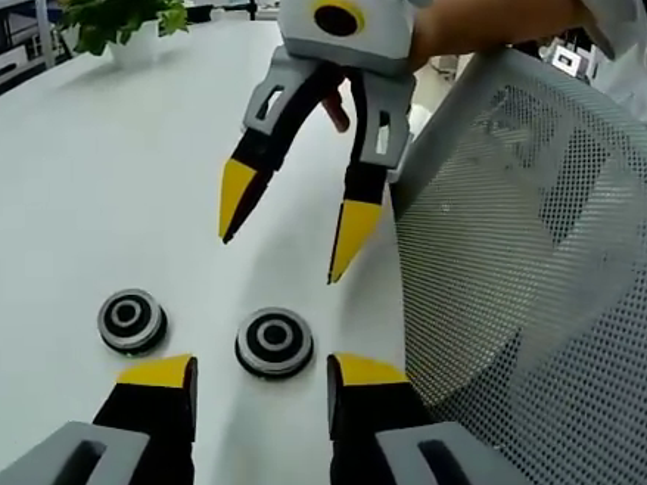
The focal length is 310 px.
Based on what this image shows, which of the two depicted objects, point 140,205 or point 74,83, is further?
point 74,83

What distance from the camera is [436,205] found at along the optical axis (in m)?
0.28

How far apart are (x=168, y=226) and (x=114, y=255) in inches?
2.11

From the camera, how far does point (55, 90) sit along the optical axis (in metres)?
0.51

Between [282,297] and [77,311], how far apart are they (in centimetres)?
14.9

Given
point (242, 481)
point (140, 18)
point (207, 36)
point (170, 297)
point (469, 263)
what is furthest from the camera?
point (207, 36)

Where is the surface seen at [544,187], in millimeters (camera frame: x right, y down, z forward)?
(160, -33, 179)

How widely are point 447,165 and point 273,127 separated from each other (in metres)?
0.19

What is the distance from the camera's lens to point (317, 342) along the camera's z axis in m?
0.19

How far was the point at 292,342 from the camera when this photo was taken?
0.548 feet

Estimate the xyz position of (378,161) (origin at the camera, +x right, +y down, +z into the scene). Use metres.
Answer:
(0.031, -0.044, 0.167)

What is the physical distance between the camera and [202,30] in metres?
1.09

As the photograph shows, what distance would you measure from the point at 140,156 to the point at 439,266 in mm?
334

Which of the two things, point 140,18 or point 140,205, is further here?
point 140,18

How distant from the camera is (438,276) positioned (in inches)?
9.46

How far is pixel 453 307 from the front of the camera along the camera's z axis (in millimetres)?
215

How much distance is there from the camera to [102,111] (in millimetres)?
402
